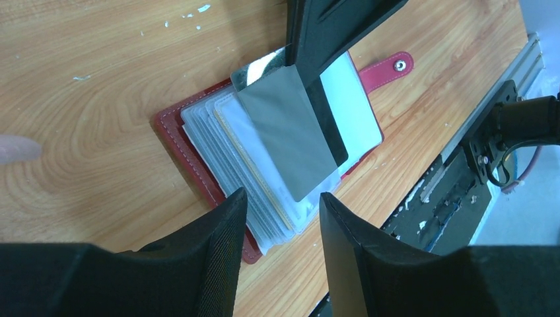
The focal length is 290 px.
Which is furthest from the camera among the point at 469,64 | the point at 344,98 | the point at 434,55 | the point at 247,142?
the point at 469,64

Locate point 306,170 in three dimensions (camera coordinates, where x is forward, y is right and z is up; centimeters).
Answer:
(17.5, 1.3, -0.5)

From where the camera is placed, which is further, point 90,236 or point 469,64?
point 469,64

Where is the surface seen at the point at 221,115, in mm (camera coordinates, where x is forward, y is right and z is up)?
(146, -33, 24)

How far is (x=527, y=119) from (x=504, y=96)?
0.270ft

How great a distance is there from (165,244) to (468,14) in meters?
0.47

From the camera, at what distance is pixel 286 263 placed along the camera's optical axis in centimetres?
19.5

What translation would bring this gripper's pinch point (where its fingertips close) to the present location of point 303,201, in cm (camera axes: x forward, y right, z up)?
(2.6, 1.2, -0.6)

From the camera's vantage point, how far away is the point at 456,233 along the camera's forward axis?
0.33 meters

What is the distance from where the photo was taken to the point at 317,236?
8.35 inches

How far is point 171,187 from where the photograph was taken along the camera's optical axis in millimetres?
155

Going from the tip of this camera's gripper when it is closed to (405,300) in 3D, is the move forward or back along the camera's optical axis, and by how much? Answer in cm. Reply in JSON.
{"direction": "back", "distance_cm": 9.8}

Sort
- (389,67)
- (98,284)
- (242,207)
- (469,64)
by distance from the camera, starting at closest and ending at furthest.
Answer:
(98,284), (242,207), (389,67), (469,64)

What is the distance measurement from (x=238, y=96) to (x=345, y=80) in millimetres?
89

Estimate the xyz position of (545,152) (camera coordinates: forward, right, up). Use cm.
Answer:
(53.9, 49.9, 1.6)

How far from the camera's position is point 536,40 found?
55.2cm

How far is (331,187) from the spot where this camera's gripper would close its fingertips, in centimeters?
5.3

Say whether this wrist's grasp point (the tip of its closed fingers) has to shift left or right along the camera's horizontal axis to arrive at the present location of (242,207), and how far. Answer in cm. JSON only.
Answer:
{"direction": "left", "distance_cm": 1.9}

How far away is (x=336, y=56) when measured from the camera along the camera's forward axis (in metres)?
0.17

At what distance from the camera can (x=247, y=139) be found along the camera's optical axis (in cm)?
15.4

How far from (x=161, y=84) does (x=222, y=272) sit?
0.11 metres

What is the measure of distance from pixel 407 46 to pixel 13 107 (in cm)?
31.1

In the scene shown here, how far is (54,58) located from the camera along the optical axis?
0.13 metres

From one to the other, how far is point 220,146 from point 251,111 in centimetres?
2.6

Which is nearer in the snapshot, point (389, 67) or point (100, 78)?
point (100, 78)

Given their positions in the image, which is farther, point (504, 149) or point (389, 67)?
point (504, 149)

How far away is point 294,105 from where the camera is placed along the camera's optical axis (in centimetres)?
16.5
